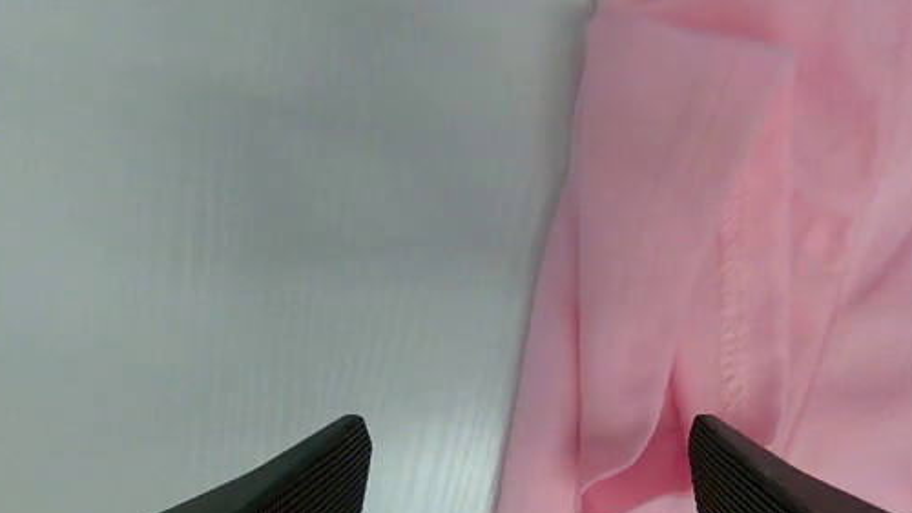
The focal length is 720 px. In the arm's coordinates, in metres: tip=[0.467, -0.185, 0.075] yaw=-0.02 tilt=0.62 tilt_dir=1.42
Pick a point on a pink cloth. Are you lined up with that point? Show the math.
Pink cloth: at (832, 238)
Going straight down, the gripper lands at: (512, 355)
Offset right in the picture ≈ 0.089 m
Offset up in the picture ≈ 0.032 m
Picture right, in the arm's axes = (cos(yaw), sin(yaw)) = (cos(-0.02), sin(-0.02)) = (1.000, -0.020)
Picture up, in the arm's axes = (-sin(yaw), cos(yaw)) = (0.020, 1.000)
Move = offset right × picture right + offset up × picture up = 0.089 × (1.000, -0.020) + 0.032 × (0.020, 1.000) = (0.090, 0.030) m
Target = tip + move = (0.467, -0.185) + (0.090, 0.030) = (0.557, -0.155) m
Length of the move = √(0.090² + 0.030²) = 0.095 m
Lined up (within 0.02 m)? 0.095 ≥ 0.02, so no
